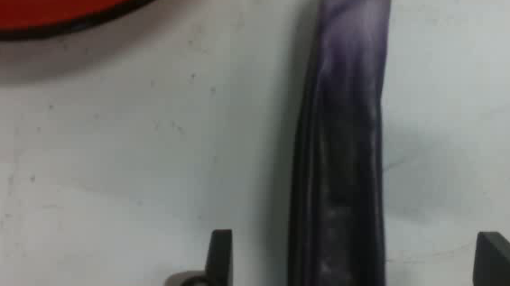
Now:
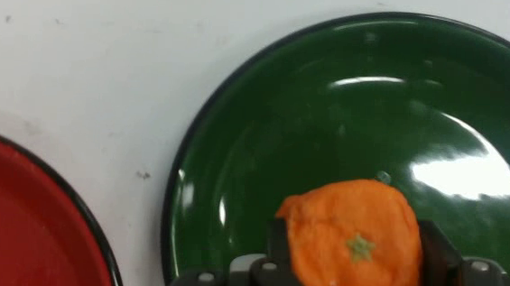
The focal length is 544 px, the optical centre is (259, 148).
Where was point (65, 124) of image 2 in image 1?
out of view
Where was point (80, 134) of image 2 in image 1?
out of view
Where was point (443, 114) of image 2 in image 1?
out of view
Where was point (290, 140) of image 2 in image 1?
out of view
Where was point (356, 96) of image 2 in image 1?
out of view
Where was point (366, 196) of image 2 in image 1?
out of view
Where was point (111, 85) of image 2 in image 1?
out of view
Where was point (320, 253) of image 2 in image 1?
out of view
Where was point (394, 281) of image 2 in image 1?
out of view
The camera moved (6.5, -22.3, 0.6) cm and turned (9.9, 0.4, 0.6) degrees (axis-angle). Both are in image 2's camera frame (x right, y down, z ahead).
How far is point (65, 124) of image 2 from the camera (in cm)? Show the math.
Same point in image 1: out of view, so can't triangulate
Depth by eye ~ 30.1 cm
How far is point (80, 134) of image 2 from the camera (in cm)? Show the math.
Same point in image 1: out of view, so can't triangulate
Depth by eye ~ 30.0 cm
